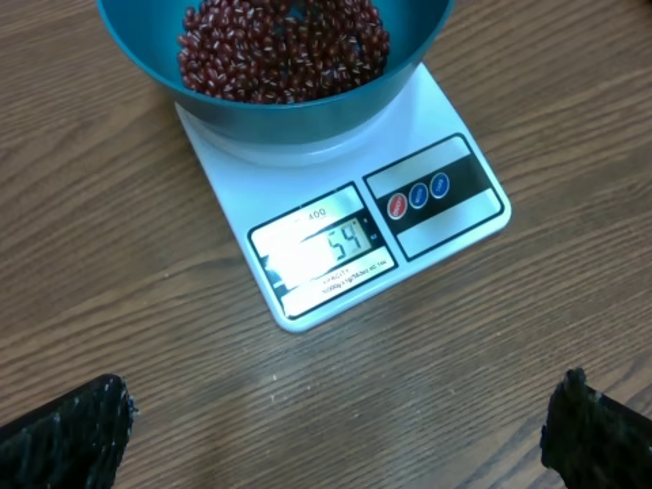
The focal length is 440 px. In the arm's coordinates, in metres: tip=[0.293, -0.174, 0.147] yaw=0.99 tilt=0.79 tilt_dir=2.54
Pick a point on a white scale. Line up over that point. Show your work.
White scale: pixel (352, 208)
Spot straight below the gripper: (338, 400)
Offset right in the picture ~ 0.007 m
Offset up in the picture ~ 0.103 m
Picture right, in the arm's axes = (cos(yaw), sin(yaw)) = (cos(0.99), sin(0.99)) = (0.549, 0.836)
Picture up, in the arm's axes = (-sin(yaw), cos(yaw)) = (-0.836, 0.549)
Move = offset right * picture right + offset up * picture up = 0.007 * (0.549, 0.836) + 0.103 * (-0.836, 0.549) = (-0.082, 0.062) m
New position = tip + move = (0.293, -0.174) + (-0.082, 0.062) = (0.211, -0.112) m
Length of the move = sqrt((-0.082)**2 + 0.062**2) = 0.103 m
Lined up already (within 0.02 m)? 0.103 >= 0.02, so no
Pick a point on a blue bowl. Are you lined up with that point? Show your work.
Blue bowl: pixel (144, 21)
Spot straight below the gripper: (338, 400)
Offset right in the picture ~ -0.100 m
Offset up in the picture ~ 0.177 m
Picture right, in the arm's axes = (cos(yaw), sin(yaw)) = (cos(0.99), sin(0.99)) = (0.549, 0.836)
Picture up, in the arm's axes = (-sin(yaw), cos(yaw)) = (-0.836, 0.549)
Move = offset right * picture right + offset up * picture up = -0.100 * (0.549, 0.836) + 0.177 * (-0.836, 0.549) = (-0.203, 0.014) m
New position = tip + move = (0.293, -0.174) + (-0.203, 0.014) = (0.090, -0.160) m
Length of the move = sqrt((-0.203)**2 + 0.014**2) = 0.203 m
Lined up (within 0.02 m)? 0.203 >= 0.02, so no
